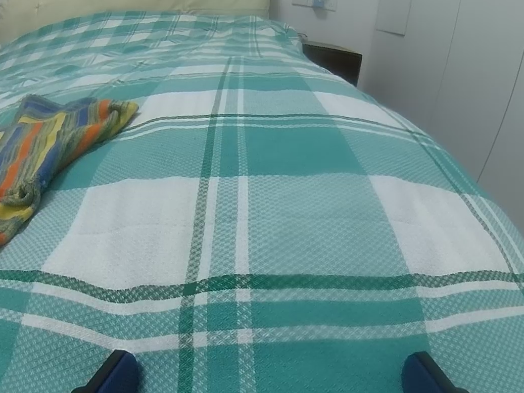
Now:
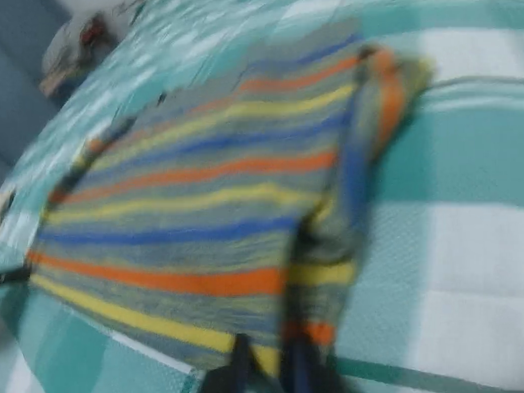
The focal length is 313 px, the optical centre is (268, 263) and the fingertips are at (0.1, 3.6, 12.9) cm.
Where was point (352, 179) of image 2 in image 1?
[41, 171]
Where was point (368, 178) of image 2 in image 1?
[53, 176]
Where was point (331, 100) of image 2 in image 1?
[52, 134]
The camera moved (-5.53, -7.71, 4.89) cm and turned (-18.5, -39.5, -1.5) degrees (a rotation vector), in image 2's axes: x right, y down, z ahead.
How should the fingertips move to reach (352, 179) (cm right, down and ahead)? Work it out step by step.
In image 1: (41, 171)
Lens distortion: too large to triangulate
Depth by eye ≈ 13.2 cm
Right of the camera ≈ 3.7 cm
Down from the camera ≈ -3.7 cm
From the fingertips = (right, down, depth) - fingertips = (3.7, -3.7, 13.2) - (0.1, 3.6, 12.9) = (3.6, -7.3, 0.3) cm
Would the fingertips close on that exact spot? no
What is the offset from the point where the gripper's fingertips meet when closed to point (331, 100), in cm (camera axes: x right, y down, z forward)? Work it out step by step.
In image 1: (52, 134)
Lens distortion: too large to triangulate
Depth by eye ≈ 16.0 cm
Right of the camera ≈ 3.6 cm
Down from the camera ≈ -9.4 cm
From the fingertips = (right, down, depth) - fingertips = (3.6, -9.4, 16.0) - (0.1, 3.6, 12.9) = (3.5, -13.0, 3.1) cm
Would the fingertips close on that exact spot? no
